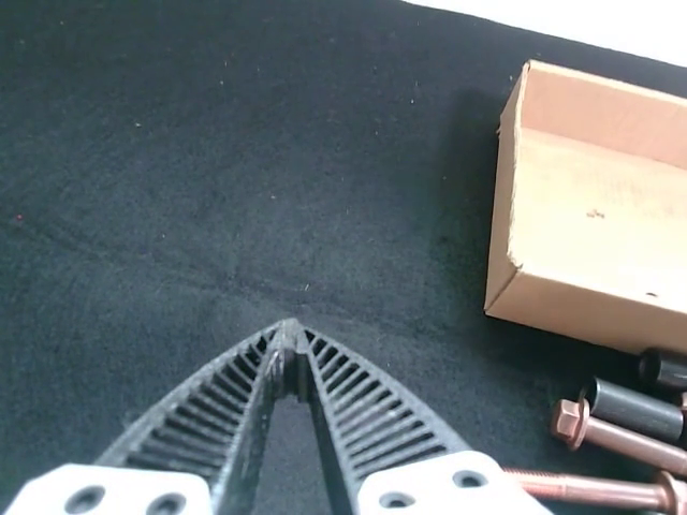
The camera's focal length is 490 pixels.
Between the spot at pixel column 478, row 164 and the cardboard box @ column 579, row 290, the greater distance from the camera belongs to the spot at pixel column 478, row 164.
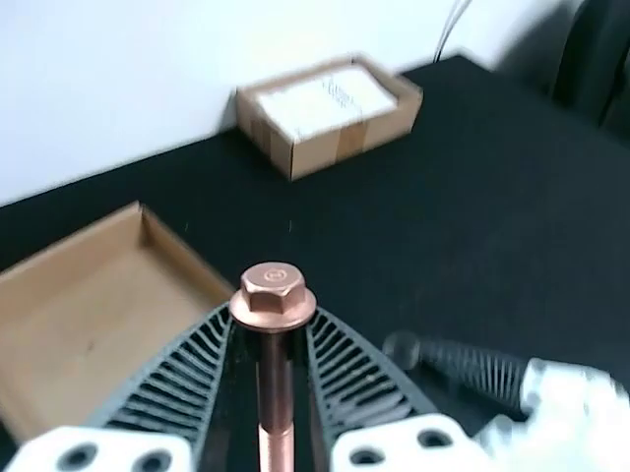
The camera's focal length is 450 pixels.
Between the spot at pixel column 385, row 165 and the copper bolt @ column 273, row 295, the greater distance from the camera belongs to the spot at pixel column 385, row 165.
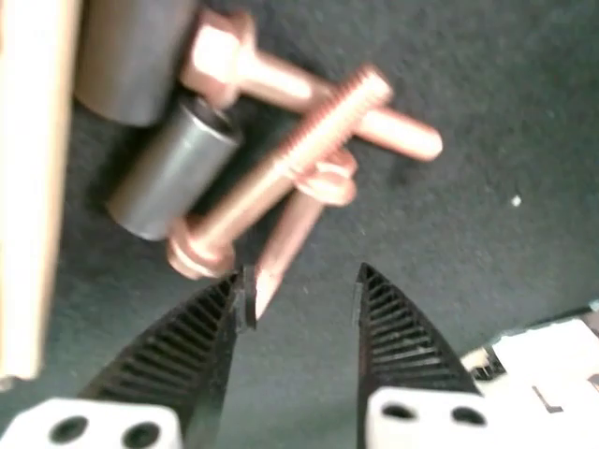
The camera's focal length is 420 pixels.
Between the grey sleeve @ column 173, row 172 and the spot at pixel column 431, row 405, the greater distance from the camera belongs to the grey sleeve @ column 173, row 172.
